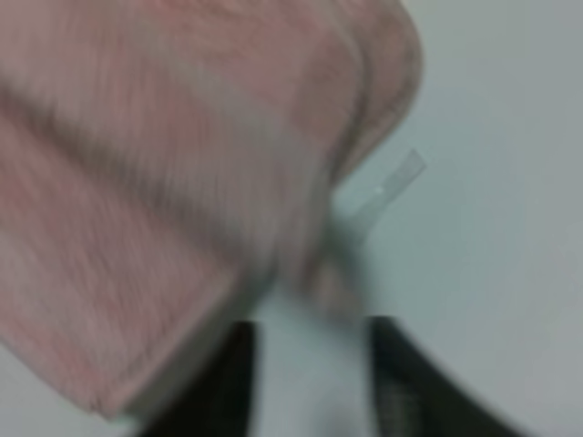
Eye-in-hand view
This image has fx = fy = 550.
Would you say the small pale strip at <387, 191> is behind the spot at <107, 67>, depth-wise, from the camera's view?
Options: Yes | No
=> Yes
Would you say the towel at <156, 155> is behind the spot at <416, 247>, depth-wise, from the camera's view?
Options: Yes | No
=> No
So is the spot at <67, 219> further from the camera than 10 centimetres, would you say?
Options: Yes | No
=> Yes
